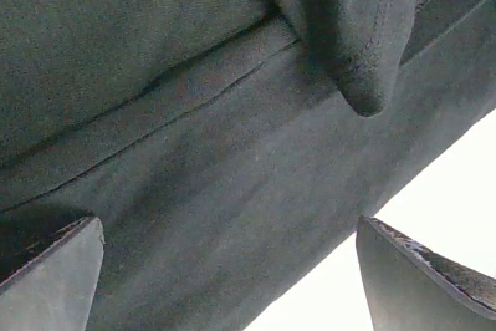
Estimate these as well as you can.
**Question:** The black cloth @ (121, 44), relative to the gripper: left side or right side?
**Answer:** It's left for the black cloth @ (121, 44).

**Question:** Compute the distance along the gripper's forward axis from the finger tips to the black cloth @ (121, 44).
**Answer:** 2.9cm.

